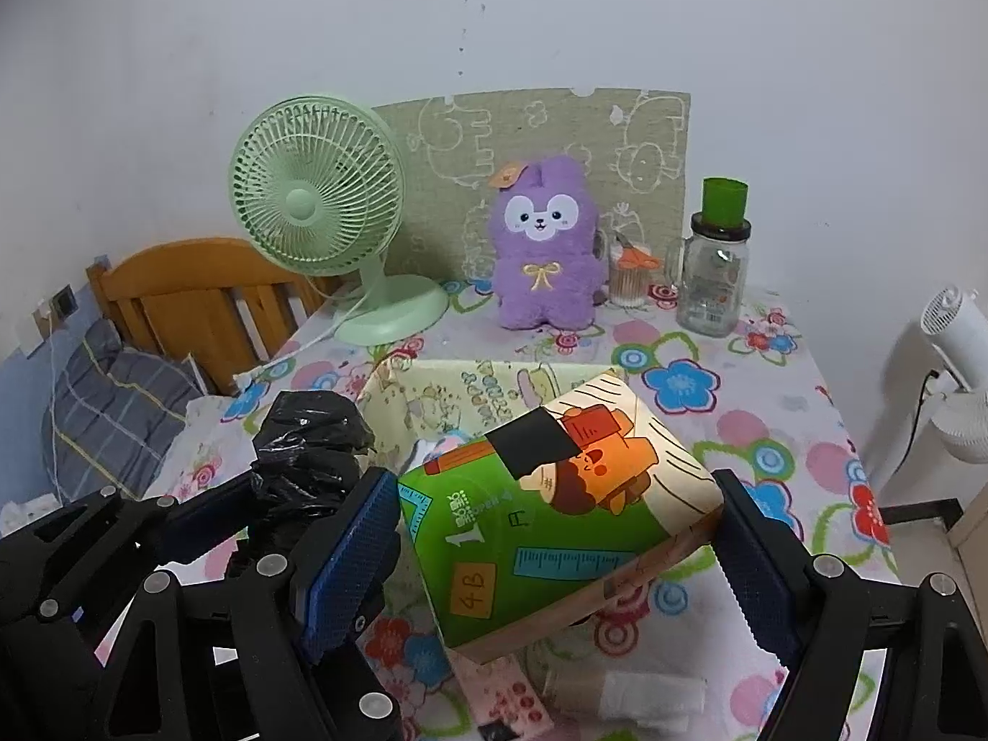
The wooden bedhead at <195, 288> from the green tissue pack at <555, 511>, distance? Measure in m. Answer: Measured in 3D, the distance from the wooden bedhead at <195, 288> to the green tissue pack at <555, 511> is 0.997 m.
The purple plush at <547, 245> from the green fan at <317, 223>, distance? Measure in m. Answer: Measured in 3D, the distance from the purple plush at <547, 245> to the green fan at <317, 223> is 0.266 m.
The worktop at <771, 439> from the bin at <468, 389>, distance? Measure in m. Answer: Measured in 3D, the distance from the worktop at <771, 439> to the bin at <468, 389> is 0.283 m.
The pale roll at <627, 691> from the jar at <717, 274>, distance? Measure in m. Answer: Measured in 3D, the distance from the pale roll at <627, 691> to the jar at <717, 274> is 0.426 m.
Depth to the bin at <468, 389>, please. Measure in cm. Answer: The estimated depth of the bin at <468, 389> from the camera is 34.6 cm.
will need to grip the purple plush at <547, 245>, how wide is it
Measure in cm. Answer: Side to side, the width of the purple plush at <547, 245> is about 12.8 cm.
